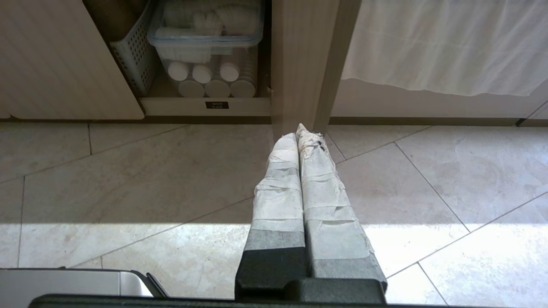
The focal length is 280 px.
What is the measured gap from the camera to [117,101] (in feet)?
2.719

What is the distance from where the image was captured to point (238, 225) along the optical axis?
751 millimetres

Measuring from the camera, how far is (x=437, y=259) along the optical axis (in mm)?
713

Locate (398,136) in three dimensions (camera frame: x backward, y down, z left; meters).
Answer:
(-0.938, -0.063, -0.421)

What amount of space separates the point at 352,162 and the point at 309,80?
2.061ft

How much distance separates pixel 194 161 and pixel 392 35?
65.5 cm

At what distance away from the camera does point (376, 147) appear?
0.910 metres

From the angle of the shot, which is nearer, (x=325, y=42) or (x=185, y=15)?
(x=325, y=42)

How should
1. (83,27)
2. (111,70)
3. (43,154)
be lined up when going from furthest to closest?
(43,154) > (111,70) > (83,27)

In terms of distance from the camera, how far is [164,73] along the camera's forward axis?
95.8 cm

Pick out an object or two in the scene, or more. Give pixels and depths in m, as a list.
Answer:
- open door (306, 60): 0.300 m
- white cloth (445, 46): 0.682 m
- perforated basket (135, 51): 0.809 m

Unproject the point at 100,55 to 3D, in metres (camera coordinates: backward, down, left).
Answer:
(-0.693, -0.254, 0.445)

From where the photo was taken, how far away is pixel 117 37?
2.484 ft

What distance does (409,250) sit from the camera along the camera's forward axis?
2.377 feet

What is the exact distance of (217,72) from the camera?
32.42 inches

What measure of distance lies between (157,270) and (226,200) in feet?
0.809

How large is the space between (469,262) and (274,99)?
66.7cm

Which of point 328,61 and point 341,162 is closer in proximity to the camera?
point 328,61
